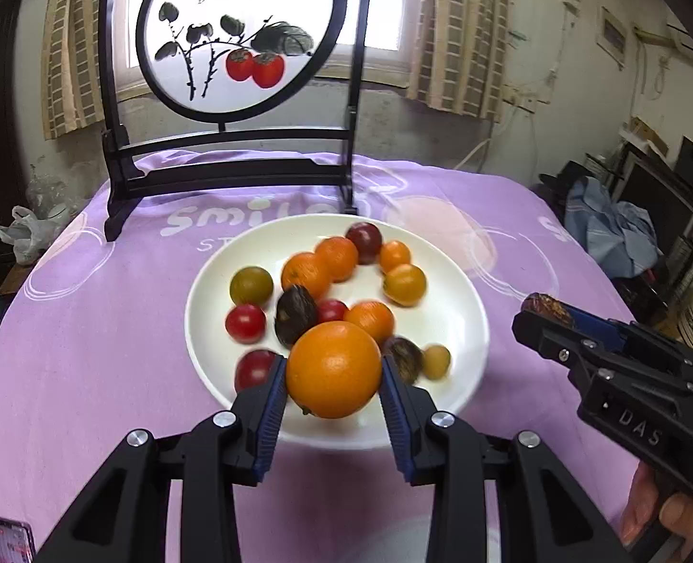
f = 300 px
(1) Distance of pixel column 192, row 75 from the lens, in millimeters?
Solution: 277 mm
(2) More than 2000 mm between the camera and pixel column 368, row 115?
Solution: No
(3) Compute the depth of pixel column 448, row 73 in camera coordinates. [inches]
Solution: 25.0 in
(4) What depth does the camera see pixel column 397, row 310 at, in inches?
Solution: 10.8 in
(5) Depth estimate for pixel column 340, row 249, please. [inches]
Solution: 11.0 in
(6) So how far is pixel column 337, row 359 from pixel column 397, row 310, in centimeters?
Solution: 18.1 cm
